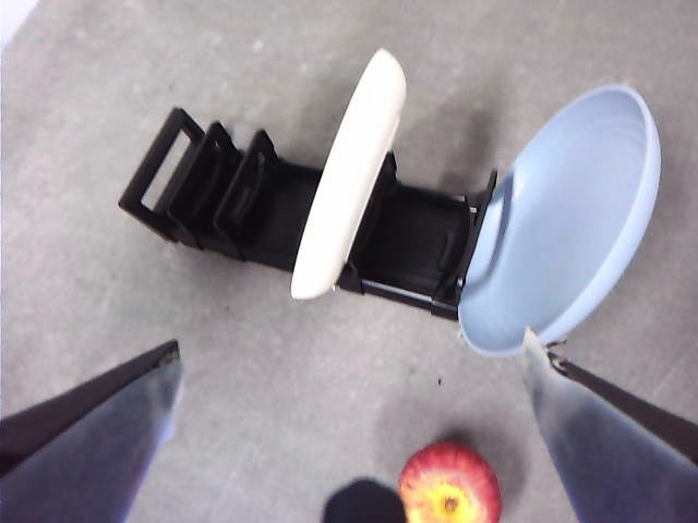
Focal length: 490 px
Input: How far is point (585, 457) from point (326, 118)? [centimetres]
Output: 50 cm.
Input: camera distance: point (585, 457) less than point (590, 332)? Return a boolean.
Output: True
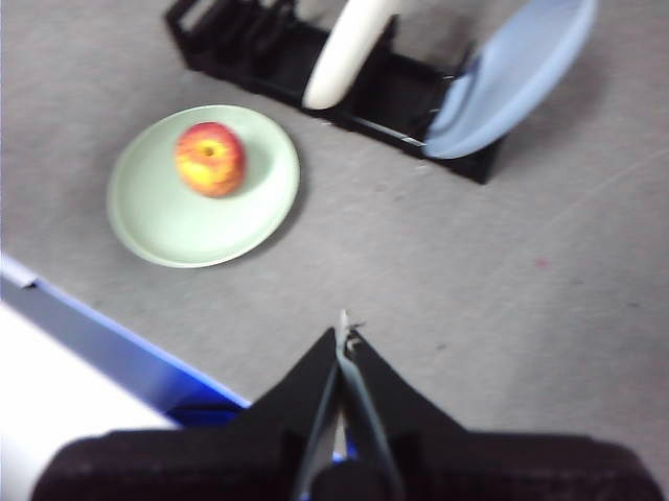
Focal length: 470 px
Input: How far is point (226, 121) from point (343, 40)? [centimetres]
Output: 19 cm.
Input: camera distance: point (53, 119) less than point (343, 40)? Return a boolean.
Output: False
